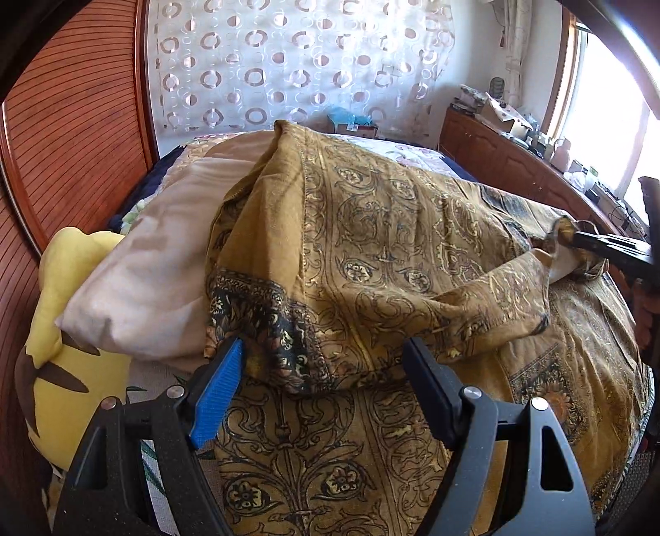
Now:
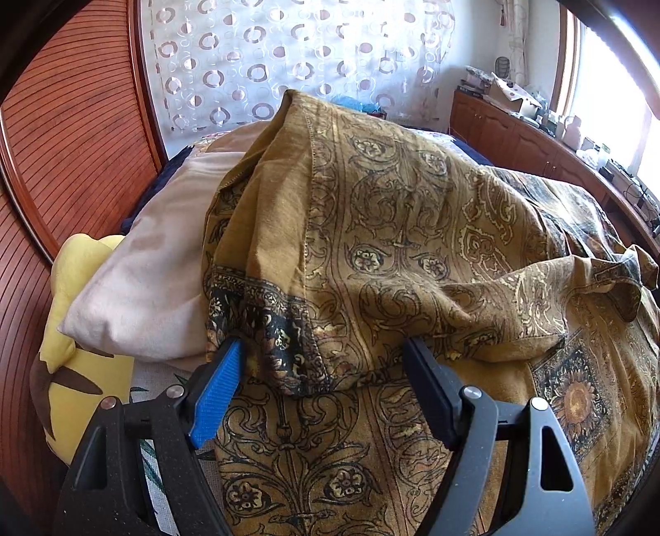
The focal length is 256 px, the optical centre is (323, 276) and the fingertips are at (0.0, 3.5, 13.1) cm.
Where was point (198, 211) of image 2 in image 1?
[201, 217]
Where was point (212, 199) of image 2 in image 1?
[217, 210]
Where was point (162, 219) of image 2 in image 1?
[164, 221]
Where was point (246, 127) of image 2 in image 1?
[246, 136]
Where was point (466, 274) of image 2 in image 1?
[447, 286]
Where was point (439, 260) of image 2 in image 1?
[423, 274]
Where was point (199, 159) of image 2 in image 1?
[199, 164]
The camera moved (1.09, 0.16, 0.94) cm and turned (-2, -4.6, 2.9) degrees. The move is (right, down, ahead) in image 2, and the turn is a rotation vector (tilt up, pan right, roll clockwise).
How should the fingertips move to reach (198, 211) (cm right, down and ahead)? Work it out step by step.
Same point in image 1: (201, 217)
Lens distortion: too large to triangulate
Depth by eye ≈ 14.4 cm
Right of the camera ≈ -7.9 cm
Down from the camera ≈ -4.1 cm
Offset = (right, down, depth) - fingertips = (-7.9, -4.1, 14.4) - (0.0, 3.5, 13.1) = (-7.9, -7.6, 1.3) cm
Between the fingers? no
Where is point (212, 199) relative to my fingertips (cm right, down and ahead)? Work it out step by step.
Same point in image 1: (217, 210)
Lens distortion: noticeable, but triangulation still works here
With the camera's turn undone = (217, 210) rotated by (2, 4.6, -2.9) degrees = (236, 207)
Disparity in x = 236 - 212 = 24 px
Pixels from centre = 236 - 323 = -87 px
Depth = (focal length · move right - pixels from centre · move ahead) / disparity = (256 · 1.09 - (-87) · 0.94) / 24 = (279.04 - (-81.78)) / 24 = 360.82 / 24 = 15.0 cm
Right of the camera ≈ -7.2 cm
Down from the camera ≈ -5.0 cm
Offset = (right, down, depth) - fingertips = (-7.2, -5.0, 15.0) - (0.0, 3.5, 13.1) = (-7.2, -8.5, 1.9) cm
Between the fingers? no
